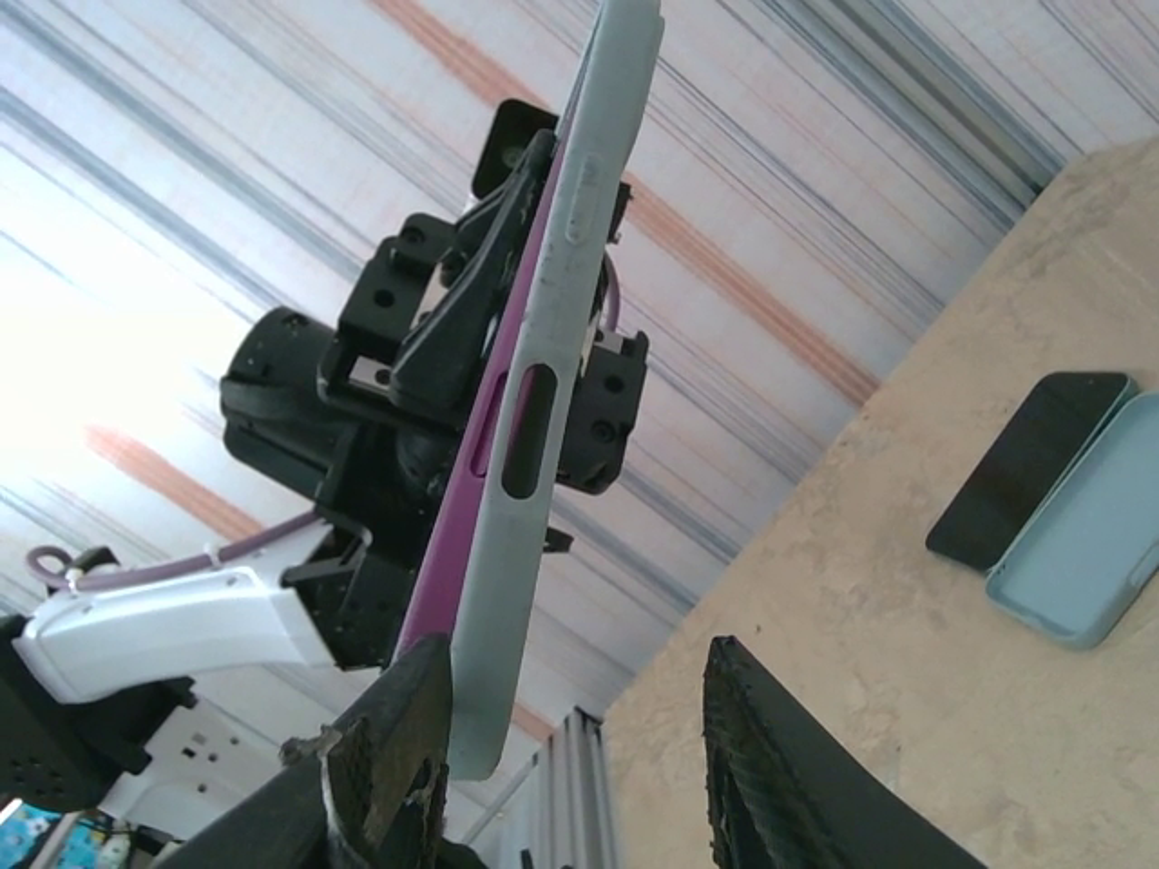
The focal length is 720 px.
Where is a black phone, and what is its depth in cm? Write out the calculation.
Location: (1069, 406)
Opposite edges: (949, 556), (1098, 373)
Span in the image = sqrt((1098 - 949)^2 + (556 - 373)^2) = 236 px
Physical span: about 14.5 cm
Distance from the camera = focal length * physical span / span in the image = 720 * 14.5 / 236 = 44.2 cm
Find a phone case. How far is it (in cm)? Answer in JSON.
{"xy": [1080, 562], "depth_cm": 37.3}
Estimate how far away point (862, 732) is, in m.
0.43
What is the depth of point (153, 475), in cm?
74.3
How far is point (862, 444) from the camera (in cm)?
64.7
